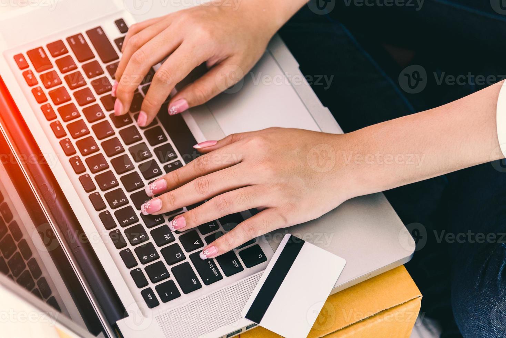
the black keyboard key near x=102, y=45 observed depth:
62 cm
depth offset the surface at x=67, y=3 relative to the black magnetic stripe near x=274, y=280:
9 cm
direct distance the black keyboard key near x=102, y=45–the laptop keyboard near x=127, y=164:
13 cm
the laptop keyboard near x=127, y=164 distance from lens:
58 cm
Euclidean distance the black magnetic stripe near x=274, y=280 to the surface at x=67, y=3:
35 cm
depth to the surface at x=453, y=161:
57 cm
